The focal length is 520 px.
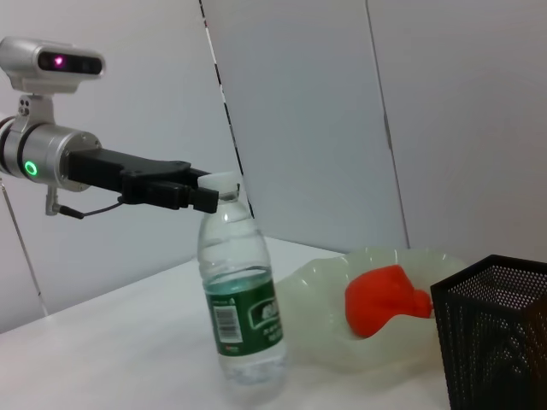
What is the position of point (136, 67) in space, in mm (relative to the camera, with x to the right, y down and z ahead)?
(-247, -241, 902)

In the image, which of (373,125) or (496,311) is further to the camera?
(373,125)

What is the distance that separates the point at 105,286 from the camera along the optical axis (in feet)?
2.979

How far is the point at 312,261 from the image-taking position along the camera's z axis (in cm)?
63.0

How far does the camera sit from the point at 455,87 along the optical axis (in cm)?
56.6

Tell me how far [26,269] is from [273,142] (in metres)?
0.455

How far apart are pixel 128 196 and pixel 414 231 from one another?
1.276 feet

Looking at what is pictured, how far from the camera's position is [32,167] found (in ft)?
1.550

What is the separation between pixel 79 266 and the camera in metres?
0.886

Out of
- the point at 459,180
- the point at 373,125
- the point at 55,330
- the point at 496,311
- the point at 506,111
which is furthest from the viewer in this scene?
the point at 55,330

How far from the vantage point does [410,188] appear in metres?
0.663

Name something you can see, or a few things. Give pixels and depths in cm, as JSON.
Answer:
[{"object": "pen holder", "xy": [500, 342], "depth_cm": 32.9}, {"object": "bottle", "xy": [243, 316], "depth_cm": 45.1}]

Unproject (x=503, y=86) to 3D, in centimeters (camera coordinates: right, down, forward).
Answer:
(22.3, -11.9, 51.9)

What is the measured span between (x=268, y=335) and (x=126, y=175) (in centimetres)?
18.7

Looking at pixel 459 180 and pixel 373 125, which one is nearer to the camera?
pixel 459 180

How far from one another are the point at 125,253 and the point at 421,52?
603 mm

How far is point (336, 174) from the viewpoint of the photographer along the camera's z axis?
777mm

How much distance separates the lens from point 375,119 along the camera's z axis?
26.63 inches
